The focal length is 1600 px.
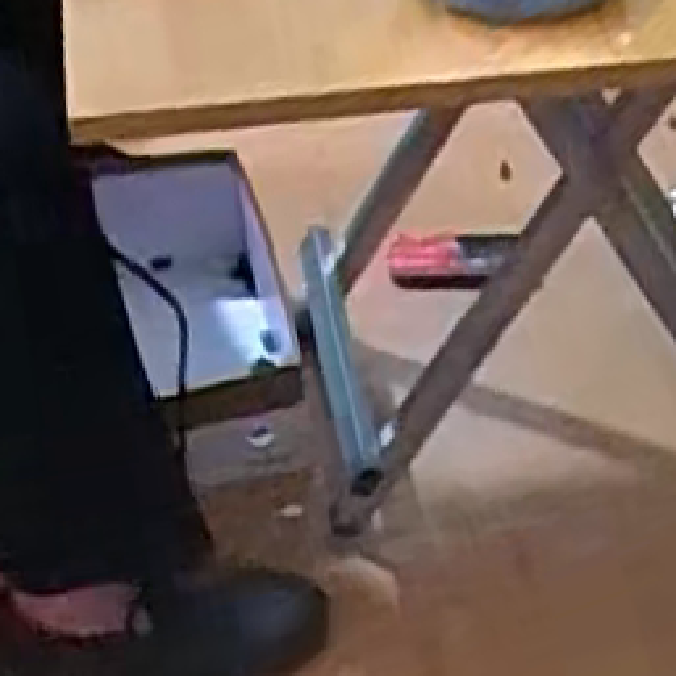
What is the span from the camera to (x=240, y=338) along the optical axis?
4.800 feet

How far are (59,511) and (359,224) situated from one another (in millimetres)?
421

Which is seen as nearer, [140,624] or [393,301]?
[140,624]

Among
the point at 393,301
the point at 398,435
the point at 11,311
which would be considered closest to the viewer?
the point at 11,311

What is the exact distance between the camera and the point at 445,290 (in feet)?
4.961

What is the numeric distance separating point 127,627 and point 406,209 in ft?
1.557

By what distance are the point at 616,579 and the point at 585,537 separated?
0.052 meters

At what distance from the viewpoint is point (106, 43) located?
1.087m

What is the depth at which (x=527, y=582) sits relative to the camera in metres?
1.251

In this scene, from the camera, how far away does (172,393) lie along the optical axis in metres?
1.235

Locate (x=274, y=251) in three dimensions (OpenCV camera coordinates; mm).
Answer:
(-59, -83, 1570)

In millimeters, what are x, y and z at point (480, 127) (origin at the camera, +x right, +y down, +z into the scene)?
(123, -181, 1400)

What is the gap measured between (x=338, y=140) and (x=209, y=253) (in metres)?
0.254

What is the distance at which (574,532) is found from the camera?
4.217ft

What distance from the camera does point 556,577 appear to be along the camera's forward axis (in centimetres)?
125.3

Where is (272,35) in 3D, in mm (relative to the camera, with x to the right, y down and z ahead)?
(-41, -194, 1060)

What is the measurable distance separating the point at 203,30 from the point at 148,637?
43.9cm

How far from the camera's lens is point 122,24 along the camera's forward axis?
107.1cm

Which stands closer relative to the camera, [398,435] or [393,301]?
[398,435]

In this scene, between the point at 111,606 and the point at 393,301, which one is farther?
the point at 393,301

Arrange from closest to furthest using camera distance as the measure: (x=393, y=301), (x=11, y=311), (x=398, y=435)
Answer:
(x=11, y=311)
(x=398, y=435)
(x=393, y=301)

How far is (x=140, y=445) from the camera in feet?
3.764

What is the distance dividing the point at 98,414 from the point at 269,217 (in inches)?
17.21
